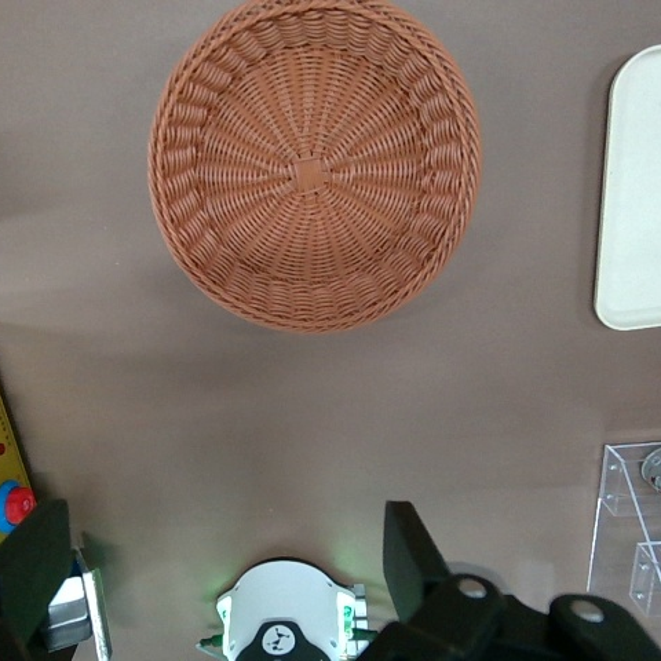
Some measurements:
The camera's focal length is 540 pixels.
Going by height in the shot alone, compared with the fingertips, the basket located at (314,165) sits higher.
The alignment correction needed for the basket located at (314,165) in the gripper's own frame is 5.6 cm right and 15.6 cm up.
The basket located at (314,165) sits 41.1 cm from the gripper's fingertips.
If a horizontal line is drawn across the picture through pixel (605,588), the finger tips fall above it.
